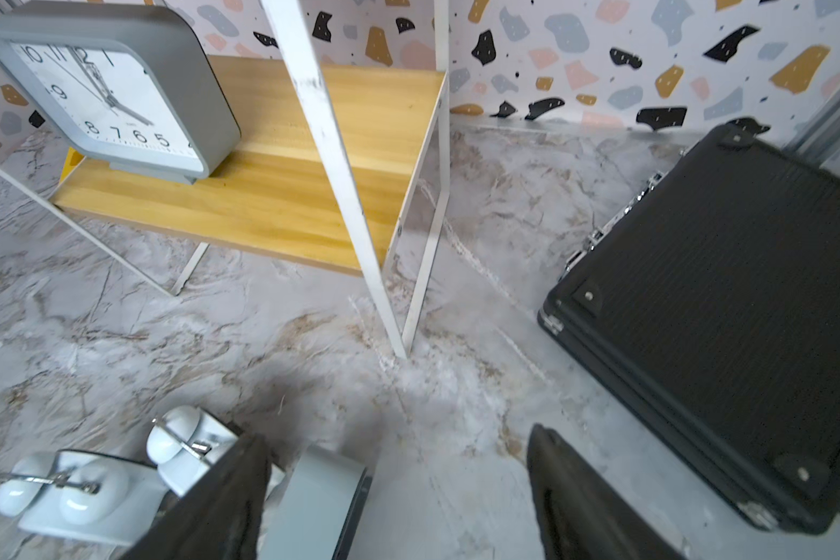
Does the grey-cased rectangular alarm clock lie to the left of the gripper? Answer yes or no. yes
Which direction should the gripper move sideways to give the black case near column 737, row 311 a wide berth? left
To avoid the grey-cased rectangular alarm clock, does the gripper need to move down or up in the image? down
